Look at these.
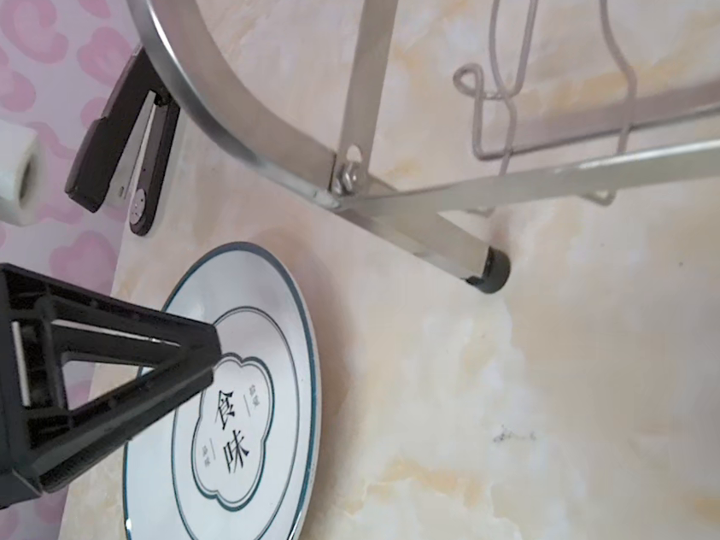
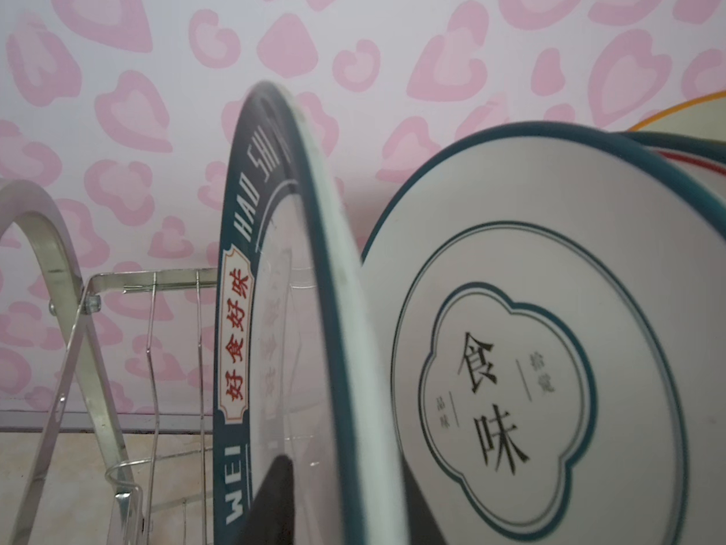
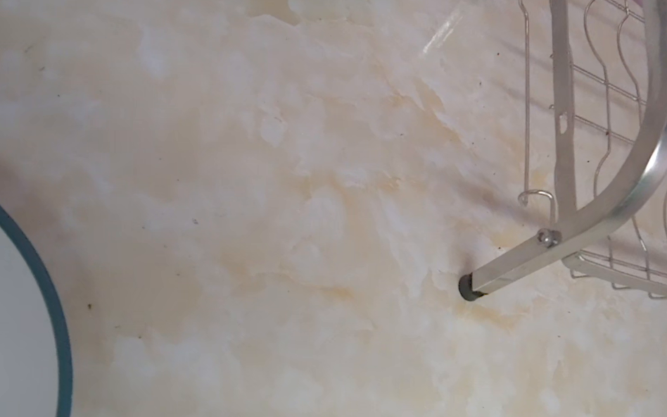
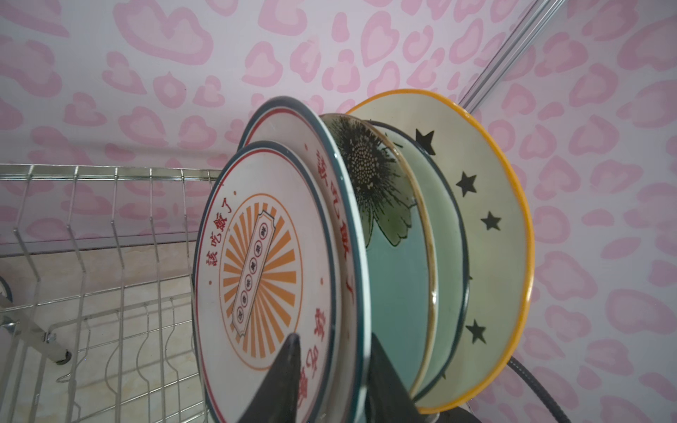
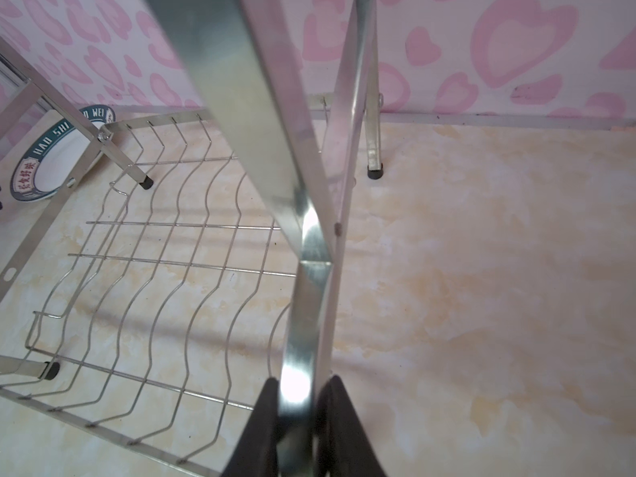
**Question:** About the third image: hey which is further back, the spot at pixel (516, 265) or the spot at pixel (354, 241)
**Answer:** the spot at pixel (354, 241)

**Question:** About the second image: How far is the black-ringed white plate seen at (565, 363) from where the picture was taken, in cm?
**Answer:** 13.5 centimetres

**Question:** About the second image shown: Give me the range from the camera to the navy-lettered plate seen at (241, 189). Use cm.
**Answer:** 15.1 centimetres

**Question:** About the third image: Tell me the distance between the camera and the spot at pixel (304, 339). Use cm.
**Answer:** 24.4 centimetres

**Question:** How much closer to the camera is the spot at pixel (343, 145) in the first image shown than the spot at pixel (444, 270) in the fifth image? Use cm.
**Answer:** 5.8 centimetres

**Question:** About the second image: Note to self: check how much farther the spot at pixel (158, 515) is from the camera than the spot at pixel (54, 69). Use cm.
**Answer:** 13.2 centimetres

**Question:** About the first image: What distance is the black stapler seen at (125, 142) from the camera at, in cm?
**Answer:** 47.4 centimetres

